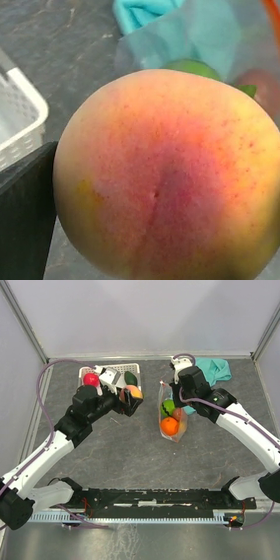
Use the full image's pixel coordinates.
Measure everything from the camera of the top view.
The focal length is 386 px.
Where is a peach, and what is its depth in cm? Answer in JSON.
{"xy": [171, 184], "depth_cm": 10.5}
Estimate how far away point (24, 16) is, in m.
0.503
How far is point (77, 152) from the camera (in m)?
0.113
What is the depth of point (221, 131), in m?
0.111
